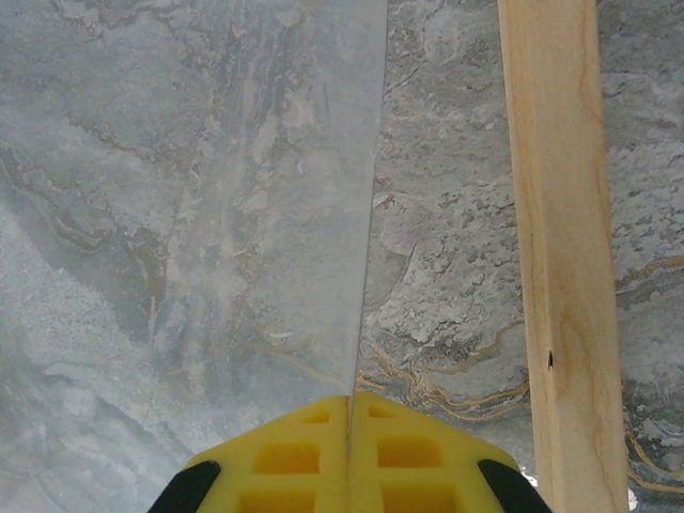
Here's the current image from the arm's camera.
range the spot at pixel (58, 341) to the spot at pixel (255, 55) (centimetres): 16.8
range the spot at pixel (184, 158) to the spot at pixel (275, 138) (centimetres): 4.2
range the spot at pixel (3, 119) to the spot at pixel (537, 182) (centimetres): 24.1
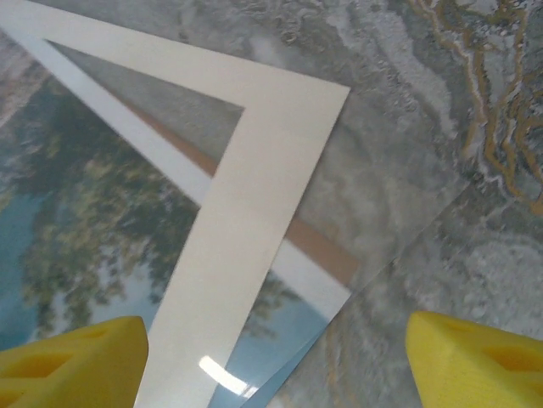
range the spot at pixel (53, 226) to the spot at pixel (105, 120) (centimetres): 8.3
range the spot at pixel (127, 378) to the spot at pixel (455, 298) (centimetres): 11.8
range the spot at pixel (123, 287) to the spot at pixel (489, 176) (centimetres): 19.6
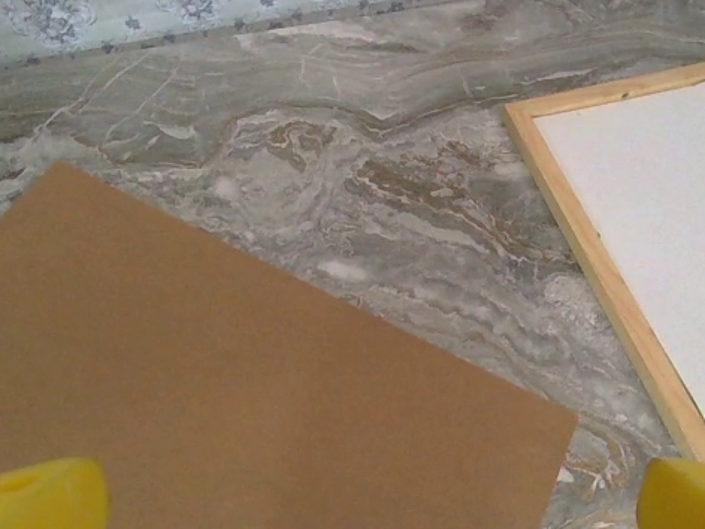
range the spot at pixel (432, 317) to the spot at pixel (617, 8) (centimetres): 36.7
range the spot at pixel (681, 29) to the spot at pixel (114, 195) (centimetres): 50.6
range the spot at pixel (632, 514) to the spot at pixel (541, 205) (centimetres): 21.2
